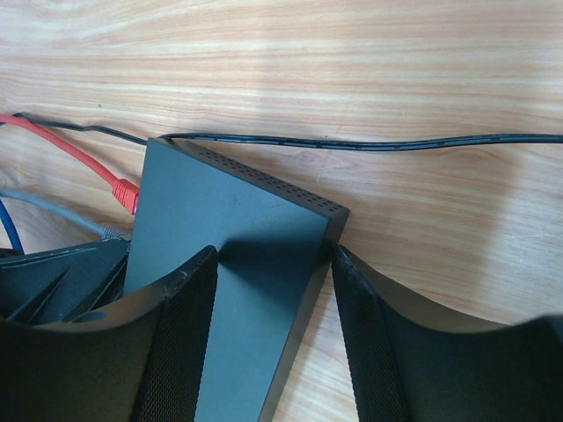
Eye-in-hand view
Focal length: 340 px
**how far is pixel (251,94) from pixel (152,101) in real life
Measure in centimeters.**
6.8

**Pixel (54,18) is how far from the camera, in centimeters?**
22.8

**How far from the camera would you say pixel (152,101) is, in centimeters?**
19.3

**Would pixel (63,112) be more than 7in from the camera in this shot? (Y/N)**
Y

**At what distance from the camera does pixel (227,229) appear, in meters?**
0.145

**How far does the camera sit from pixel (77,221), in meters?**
0.240

